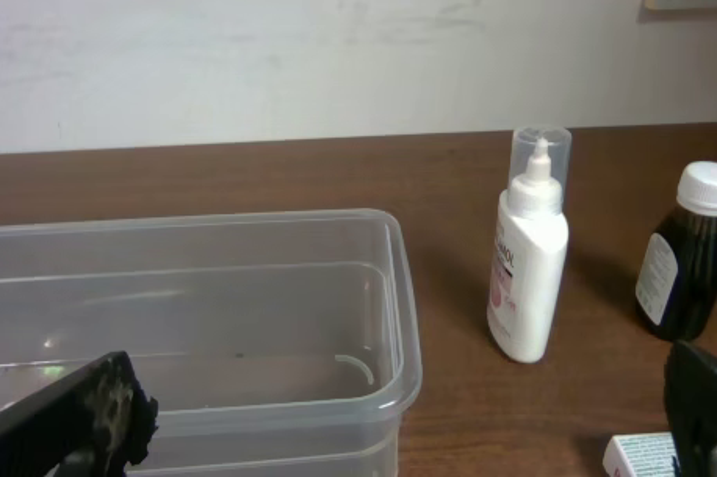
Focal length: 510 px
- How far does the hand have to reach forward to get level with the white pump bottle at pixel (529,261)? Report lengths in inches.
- 6.4 in ahead.
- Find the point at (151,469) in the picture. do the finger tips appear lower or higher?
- The finger tips are higher in the picture.
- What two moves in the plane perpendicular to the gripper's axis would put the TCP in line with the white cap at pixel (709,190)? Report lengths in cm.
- Move the gripper 18.1 cm to the right and 4.3 cm down.
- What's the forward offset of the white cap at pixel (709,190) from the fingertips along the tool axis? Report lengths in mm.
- Approximately 185 mm.
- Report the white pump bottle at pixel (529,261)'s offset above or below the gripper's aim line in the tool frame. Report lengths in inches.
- You'd move 3.0 in down.
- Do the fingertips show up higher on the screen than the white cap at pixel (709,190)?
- No.
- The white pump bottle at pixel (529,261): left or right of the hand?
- Right, as far as I can tell.
